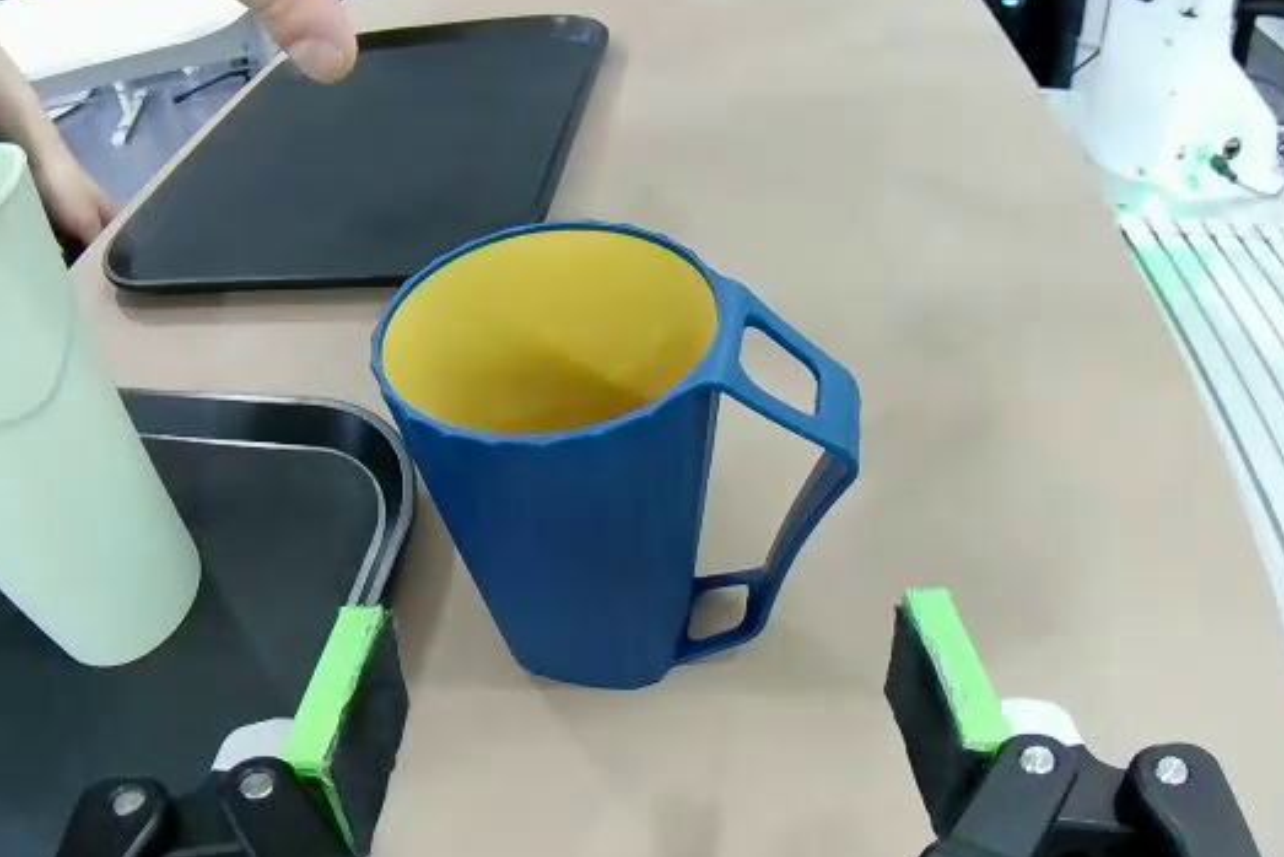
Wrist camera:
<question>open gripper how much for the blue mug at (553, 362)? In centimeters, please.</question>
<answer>roughly 9.2 centimeters</answer>
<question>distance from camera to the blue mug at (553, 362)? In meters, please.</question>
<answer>roughly 0.244 meters</answer>
